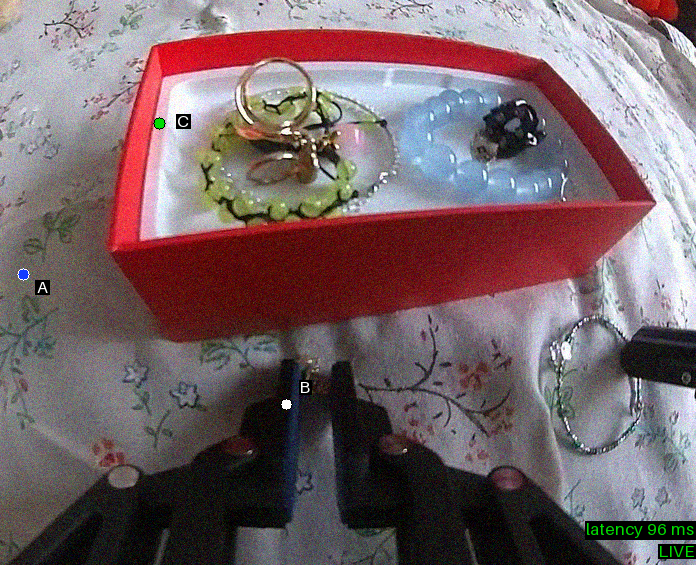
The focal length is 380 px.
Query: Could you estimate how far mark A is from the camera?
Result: I'd estimate 4.2 inches.
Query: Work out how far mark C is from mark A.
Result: About 3.3 inches, straight-line.
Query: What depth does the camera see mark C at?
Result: 4.0 inches.
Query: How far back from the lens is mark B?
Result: Mark B sits about 3.7 inches away.
